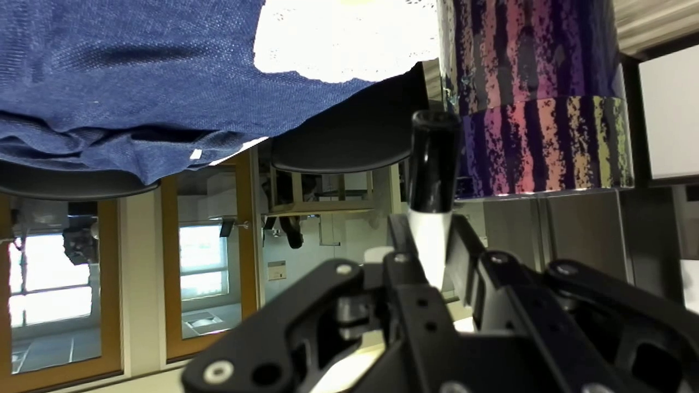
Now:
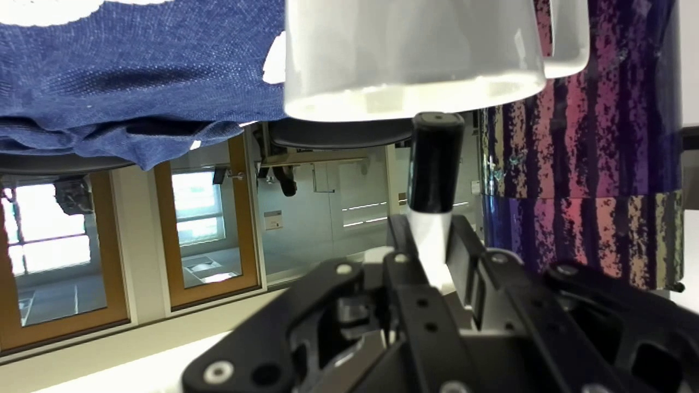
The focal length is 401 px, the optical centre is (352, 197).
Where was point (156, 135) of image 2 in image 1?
[158, 141]
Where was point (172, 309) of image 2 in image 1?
[168, 361]
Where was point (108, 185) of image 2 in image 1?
[116, 235]
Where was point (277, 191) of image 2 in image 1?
[284, 245]
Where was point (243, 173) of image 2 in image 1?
[249, 222]
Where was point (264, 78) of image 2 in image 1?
[256, 64]
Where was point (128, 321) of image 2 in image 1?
[120, 372]
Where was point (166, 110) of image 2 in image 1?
[169, 112]
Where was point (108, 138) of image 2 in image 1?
[114, 146]
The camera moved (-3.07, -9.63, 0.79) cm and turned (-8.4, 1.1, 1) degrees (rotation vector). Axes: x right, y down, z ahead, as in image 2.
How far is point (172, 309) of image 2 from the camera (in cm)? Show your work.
In image 1: (168, 361)
Lens distortion: small
Without the rotation = (168, 361) rotated by (8.4, -1.1, -1) degrees = (170, 300)
Shift in y = 300 - 309 = -9 px, too small to triangulate
Estimated depth ≈ 405.6 cm
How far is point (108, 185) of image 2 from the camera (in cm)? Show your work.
In image 1: (116, 235)
Lens distortion: small
Without the rotation = (116, 235) rotated by (8.4, -1.1, -1) degrees = (107, 180)
Shift in y = 180 - 185 = -5 px, too small to triangulate
Estimated depth ≈ 372.1 cm
